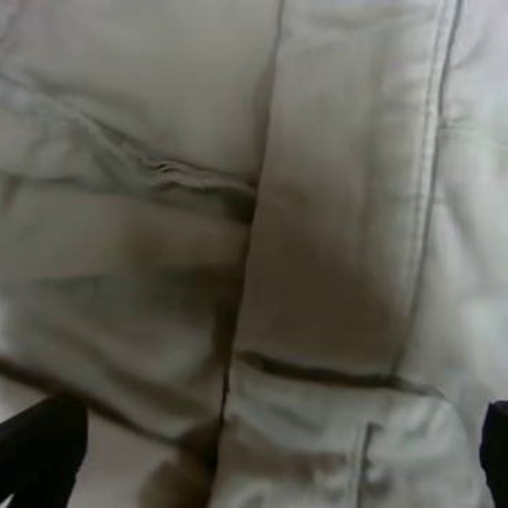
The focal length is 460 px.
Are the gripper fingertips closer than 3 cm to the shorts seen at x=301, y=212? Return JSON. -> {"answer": false}
